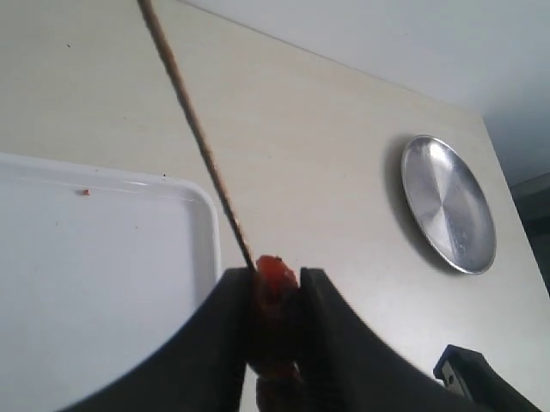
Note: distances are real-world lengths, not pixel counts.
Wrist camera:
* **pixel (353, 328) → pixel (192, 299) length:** 252 mm.
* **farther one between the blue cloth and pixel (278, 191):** No blue cloth visible.
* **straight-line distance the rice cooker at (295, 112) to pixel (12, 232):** Not in the image.
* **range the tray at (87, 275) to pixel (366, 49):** 454 mm.
